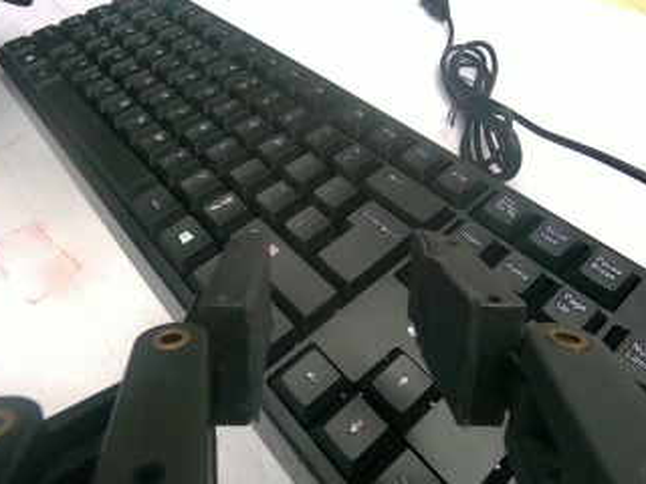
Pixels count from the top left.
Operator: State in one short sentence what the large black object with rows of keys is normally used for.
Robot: It is used for typing text and commands into a computer.
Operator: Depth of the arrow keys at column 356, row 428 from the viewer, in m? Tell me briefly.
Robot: It's 0.121 m away.
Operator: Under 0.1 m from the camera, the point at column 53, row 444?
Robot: Yes.
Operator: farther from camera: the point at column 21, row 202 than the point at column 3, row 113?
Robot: No.
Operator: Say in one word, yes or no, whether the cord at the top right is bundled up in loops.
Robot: Yes
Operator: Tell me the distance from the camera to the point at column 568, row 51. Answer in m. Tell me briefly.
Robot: Maybe 0.285 m.
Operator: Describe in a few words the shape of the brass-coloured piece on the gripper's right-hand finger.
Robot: A small round ring.
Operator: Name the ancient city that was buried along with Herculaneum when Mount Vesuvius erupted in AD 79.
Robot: Pompeii
